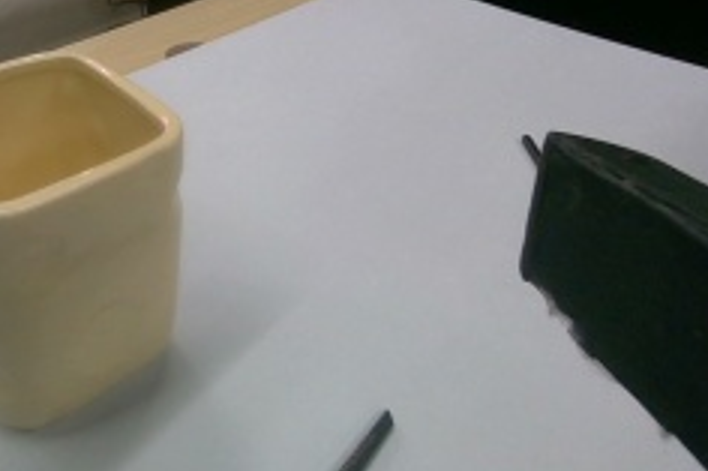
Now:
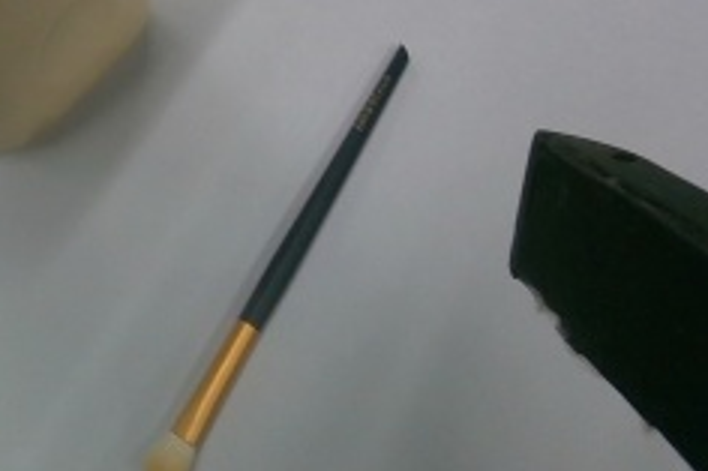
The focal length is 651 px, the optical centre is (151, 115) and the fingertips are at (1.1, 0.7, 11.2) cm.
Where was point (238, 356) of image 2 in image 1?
out of view
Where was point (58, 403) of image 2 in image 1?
out of view
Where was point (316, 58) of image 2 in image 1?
[309, 406]
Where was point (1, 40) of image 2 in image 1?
[53, 312]
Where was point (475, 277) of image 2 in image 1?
out of view
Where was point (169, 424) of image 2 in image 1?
out of view
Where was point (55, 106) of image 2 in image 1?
[77, 396]
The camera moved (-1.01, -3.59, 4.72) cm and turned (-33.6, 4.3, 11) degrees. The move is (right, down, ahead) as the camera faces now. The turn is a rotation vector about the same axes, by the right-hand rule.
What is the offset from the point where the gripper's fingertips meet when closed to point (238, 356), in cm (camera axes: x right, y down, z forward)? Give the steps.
Match in image 1: out of view, so can't triangulate
Estimated depth ~ 18.5 cm
Right of the camera = (x - centre x) * depth / focal length = (238 - 151) * 18.5 / 651 = 2.5 cm
Down from the camera = (y - centre y) * depth / focal length = (356 - 115) * 18.5 / 651 = 6.8 cm
From the fingertips = (right, down, depth) - fingertips = (2.5, 6.8, 18.5) - (1.1, 0.7, 11.2) = (1.4, 6.1, 7.3) cm
Would closing now pinch that exact spot? no
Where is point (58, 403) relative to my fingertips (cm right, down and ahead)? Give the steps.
Match in image 1: out of view, so can't triangulate
Estimated depth ~ 18.5 cm
Right of the camera = (x - centre x) * depth / focal length = (58 - 151) * 18.5 / 651 = -2.6 cm
Down from the camera = (y - centre y) * depth / focal length = (403 - 115) * 18.5 / 651 = 8.2 cm
From the fingertips = (right, down, depth) - fingertips = (-2.6, 8.2, 18.5) - (1.1, 0.7, 11.2) = (-3.7, 7.5, 7.3) cm
Would closing now pinch that exact spot? no
